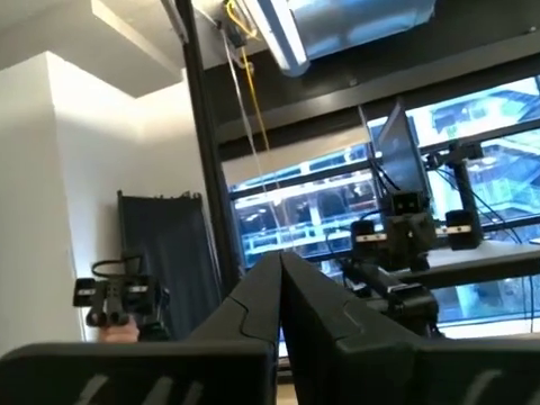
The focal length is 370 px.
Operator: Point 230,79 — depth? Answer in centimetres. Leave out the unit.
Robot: 384.2
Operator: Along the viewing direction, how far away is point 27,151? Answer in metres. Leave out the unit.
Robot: 2.807
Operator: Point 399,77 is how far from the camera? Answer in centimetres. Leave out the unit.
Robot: 349.2
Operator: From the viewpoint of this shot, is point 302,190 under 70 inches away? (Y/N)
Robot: N
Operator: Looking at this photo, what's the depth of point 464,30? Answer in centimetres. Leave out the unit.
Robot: 337.6
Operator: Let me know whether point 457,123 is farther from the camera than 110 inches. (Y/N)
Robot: Y
